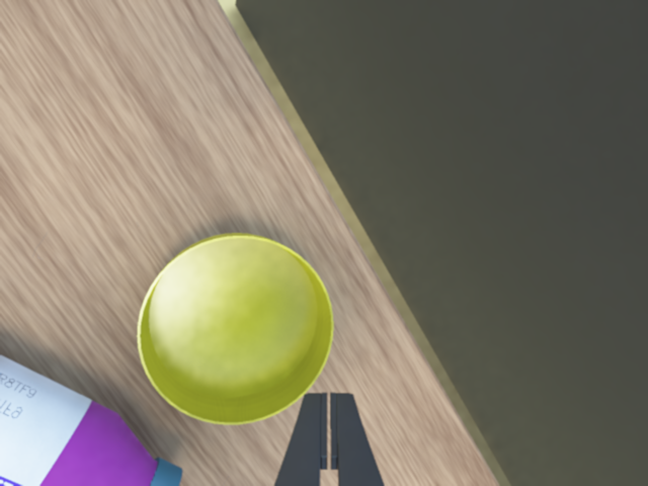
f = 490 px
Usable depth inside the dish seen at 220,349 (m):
0.028
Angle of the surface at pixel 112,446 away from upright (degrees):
30
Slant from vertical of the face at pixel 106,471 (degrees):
53
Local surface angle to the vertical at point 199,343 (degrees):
90
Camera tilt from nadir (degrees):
15
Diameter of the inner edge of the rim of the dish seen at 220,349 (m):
0.090
